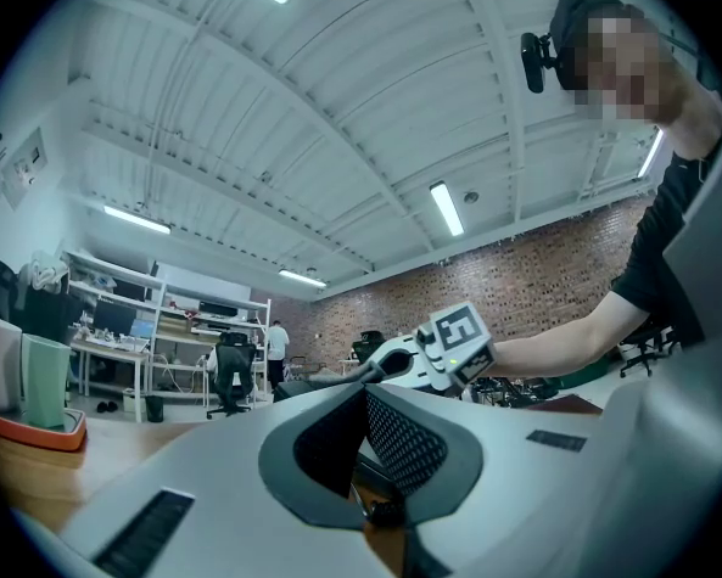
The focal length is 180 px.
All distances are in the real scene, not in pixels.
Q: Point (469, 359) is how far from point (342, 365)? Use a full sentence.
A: From point (342, 365) to point (469, 359) it is 4.25 metres.
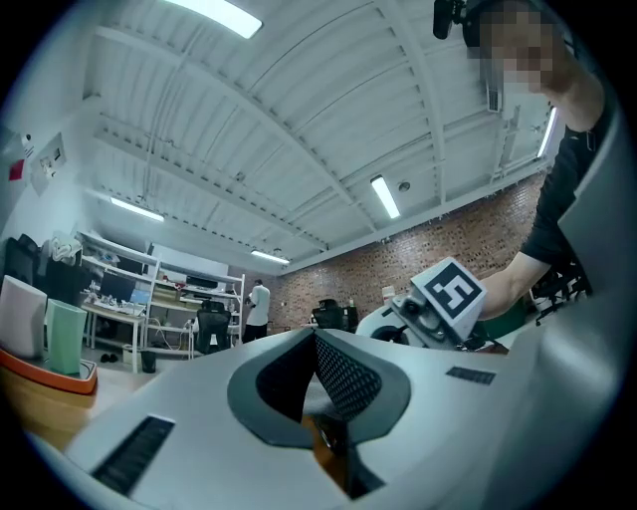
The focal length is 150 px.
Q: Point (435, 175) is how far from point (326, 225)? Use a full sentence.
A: From point (326, 225) to point (435, 175) it is 2.54 metres.
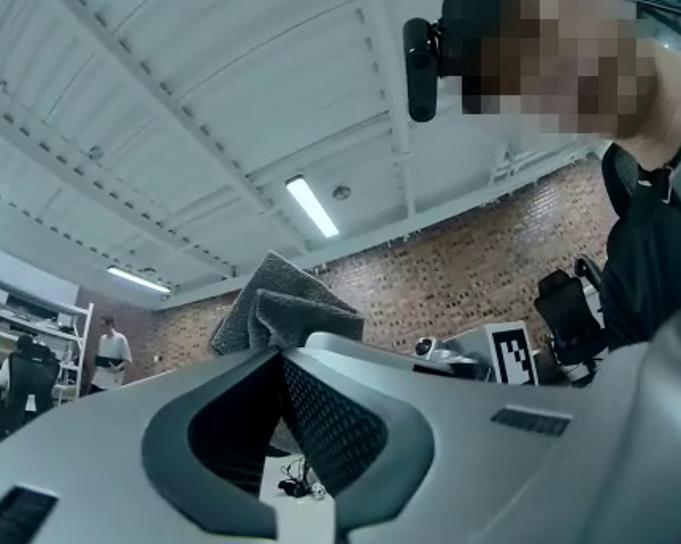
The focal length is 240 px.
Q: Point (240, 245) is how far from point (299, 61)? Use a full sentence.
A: From point (299, 61) to point (240, 245) it is 2.78 metres.
